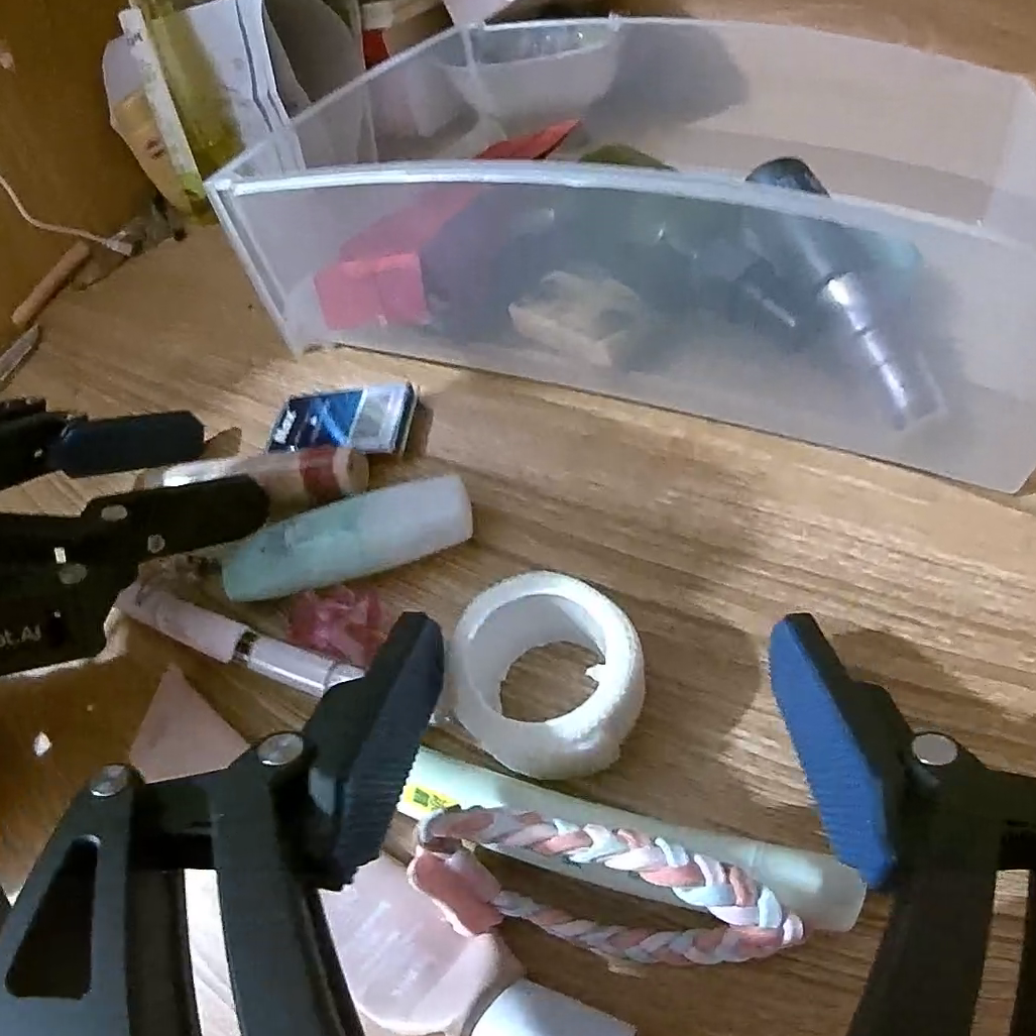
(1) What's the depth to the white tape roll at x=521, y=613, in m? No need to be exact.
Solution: The camera is separated from the white tape roll at x=521, y=613 by 0.12 m.
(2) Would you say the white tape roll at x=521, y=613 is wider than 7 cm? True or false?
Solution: False
